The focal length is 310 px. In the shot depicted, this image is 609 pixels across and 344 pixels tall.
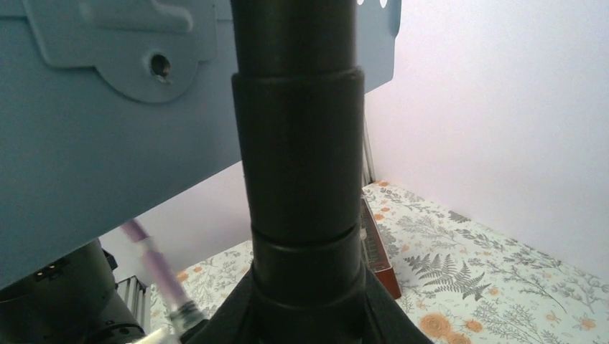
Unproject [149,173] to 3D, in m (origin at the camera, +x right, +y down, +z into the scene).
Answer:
(-0.039, 0.000, 0.077)

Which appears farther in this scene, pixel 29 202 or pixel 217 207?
pixel 217 207

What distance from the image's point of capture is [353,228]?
6.8cm

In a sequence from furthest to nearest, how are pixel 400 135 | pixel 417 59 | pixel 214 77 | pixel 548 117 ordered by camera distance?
1. pixel 400 135
2. pixel 417 59
3. pixel 548 117
4. pixel 214 77

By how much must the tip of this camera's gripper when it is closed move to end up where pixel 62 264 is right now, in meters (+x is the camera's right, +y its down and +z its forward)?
(-0.126, 0.012, 0.061)

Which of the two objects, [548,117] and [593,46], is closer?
[593,46]

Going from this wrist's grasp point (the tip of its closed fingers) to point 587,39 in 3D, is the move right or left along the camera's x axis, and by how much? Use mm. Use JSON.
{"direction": "right", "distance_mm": 357}

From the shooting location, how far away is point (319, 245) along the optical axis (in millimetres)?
64

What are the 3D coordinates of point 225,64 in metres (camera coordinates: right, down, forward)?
(-0.023, -0.031, 0.087)

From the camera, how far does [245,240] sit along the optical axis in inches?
34.88

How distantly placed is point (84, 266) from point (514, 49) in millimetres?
591

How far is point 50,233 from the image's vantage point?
63 mm

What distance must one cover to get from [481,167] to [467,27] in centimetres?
26.5

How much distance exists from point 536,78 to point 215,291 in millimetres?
712

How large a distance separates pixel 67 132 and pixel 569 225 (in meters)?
0.658

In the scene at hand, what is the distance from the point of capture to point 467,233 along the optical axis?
25.61 inches

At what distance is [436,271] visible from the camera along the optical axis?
58.0cm

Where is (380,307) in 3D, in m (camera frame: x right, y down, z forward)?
(0.016, 0.029, 0.067)

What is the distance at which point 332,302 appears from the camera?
0.227 feet

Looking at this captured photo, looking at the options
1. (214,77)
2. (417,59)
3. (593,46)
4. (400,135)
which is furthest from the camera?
(400,135)

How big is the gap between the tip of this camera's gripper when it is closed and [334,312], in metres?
0.026

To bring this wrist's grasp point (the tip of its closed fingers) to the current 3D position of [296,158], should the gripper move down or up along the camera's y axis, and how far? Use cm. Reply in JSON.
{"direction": "up", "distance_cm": 3.7}

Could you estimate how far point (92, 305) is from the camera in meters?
0.171

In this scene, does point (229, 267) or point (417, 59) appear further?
point (229, 267)

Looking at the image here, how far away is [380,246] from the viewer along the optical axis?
529mm

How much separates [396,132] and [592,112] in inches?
17.00

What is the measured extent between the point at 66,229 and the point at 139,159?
21 mm
